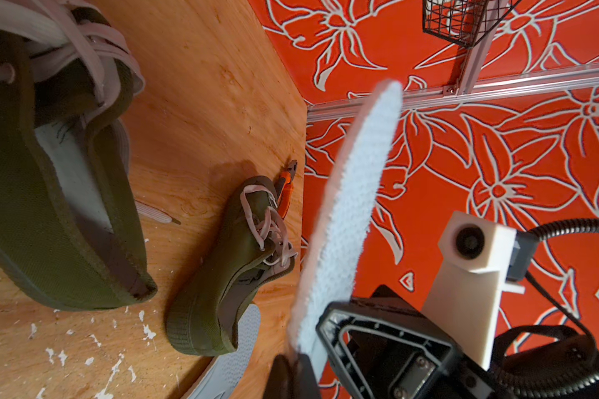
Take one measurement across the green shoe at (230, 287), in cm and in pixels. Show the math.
Physical size: about 19.5 cm
Edges: (194, 354), (276, 206)
Apparent size = sqrt((276 - 194)^2 + (354 - 206)^2) = 169 px
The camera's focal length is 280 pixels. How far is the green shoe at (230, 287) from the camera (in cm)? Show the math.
Distance = focal length * physical size / apparent size = 280 * 19.5 / 169 = 32.3 cm
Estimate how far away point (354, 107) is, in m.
0.798
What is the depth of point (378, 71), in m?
0.676
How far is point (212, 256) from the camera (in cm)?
33.8
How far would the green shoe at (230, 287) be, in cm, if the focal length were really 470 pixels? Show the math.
Distance = focal length * physical size / apparent size = 470 * 19.5 / 169 = 54.2 cm
